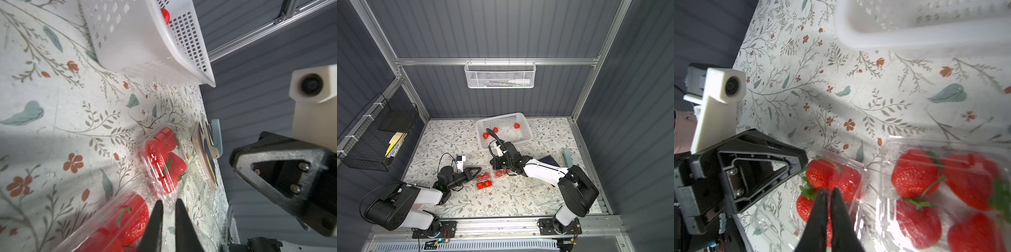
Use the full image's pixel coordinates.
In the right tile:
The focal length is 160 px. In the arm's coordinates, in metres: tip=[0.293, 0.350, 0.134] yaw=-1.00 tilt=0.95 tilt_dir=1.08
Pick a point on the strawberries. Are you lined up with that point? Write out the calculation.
Strawberries: at (915, 173)
Spot straight below the gripper: (890, 181)
Offset right in the picture ≈ 0.033 m
Offset up in the picture ≈ 0.009 m
Picture right, in the arm's axes = (cos(yaw), sin(yaw)) = (cos(-1.00), sin(-1.00)) = (0.540, -0.841)
Picture up, in the arm's axes = (-sin(yaw), cos(yaw)) = (0.841, 0.540)
Move = offset right × picture right + offset up × picture up = 0.033 × (0.540, -0.841) + 0.009 × (0.841, 0.540) = (0.025, -0.023) m
New position = tip + move = (0.293, 0.350) + (0.025, -0.023) = (0.318, 0.327) m
Length of the move = √(0.025² + (-0.023)²) = 0.034 m
Lined up (within 0.02 m)? 0.034 ≥ 0.02, so no
